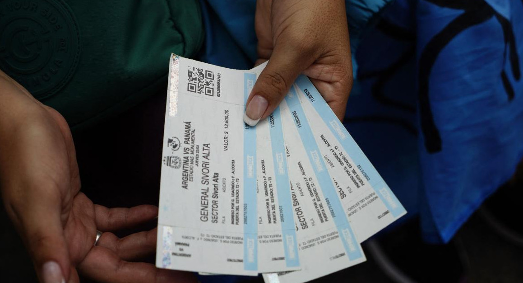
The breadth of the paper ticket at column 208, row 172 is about 6.6 cm.
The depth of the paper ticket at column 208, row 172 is 38.9 cm.
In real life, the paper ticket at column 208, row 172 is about 14.6 cm long.
